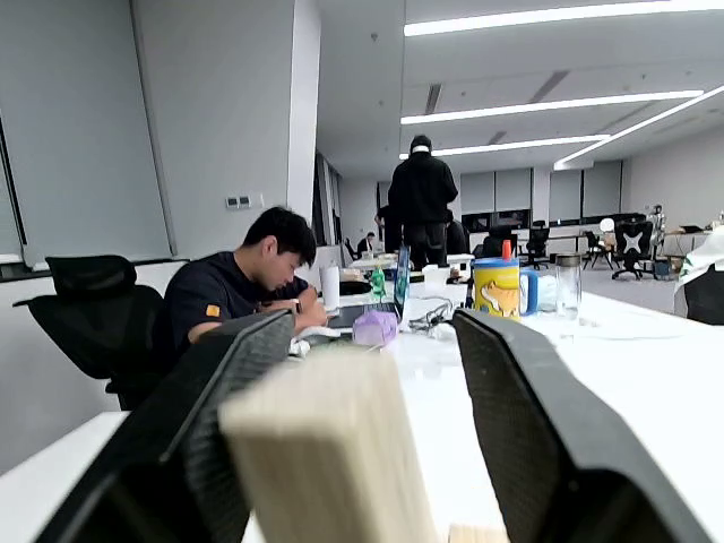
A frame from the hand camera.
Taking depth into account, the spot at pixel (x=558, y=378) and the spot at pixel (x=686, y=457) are 0.458 m apart.
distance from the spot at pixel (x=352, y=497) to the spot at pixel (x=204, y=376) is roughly 0.036 m
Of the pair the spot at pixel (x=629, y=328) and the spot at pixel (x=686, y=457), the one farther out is the spot at pixel (x=629, y=328).
